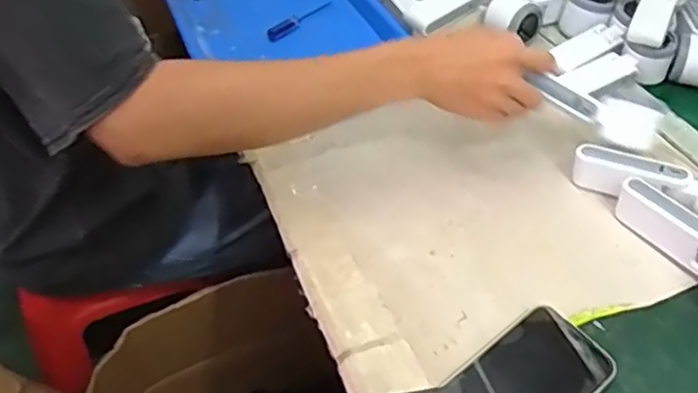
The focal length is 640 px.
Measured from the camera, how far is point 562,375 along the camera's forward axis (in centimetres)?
46.3

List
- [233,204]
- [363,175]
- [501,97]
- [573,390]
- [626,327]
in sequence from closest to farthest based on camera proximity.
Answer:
[573,390], [626,327], [501,97], [363,175], [233,204]

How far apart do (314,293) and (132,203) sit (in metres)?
0.322

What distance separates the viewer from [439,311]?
0.522 metres

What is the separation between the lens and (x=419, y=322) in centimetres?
51.9

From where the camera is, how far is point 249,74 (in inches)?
20.60

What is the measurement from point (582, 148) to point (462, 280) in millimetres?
182

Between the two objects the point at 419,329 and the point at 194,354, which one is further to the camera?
the point at 194,354

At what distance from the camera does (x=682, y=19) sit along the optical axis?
30.39 inches

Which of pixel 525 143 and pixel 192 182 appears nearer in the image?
pixel 525 143

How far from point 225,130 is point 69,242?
33.6 cm

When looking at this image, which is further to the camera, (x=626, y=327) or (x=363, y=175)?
(x=363, y=175)

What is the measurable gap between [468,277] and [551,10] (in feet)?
1.491

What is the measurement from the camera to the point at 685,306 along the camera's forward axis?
518mm

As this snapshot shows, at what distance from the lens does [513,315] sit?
0.511 metres

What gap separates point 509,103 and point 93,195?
48.2 centimetres

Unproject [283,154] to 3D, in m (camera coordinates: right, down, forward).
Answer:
(-0.064, -0.044, 0.655)

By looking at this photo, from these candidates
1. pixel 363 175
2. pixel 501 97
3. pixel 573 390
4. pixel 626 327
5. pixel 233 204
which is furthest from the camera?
pixel 233 204

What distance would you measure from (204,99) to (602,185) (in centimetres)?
37.0

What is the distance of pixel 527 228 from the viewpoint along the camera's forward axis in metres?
0.583

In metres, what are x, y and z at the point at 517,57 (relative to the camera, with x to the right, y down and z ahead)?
(0.161, -0.133, 0.591)

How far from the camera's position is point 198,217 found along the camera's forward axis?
83.6cm

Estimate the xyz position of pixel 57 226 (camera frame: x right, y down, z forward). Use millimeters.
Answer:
(-329, 32, 772)
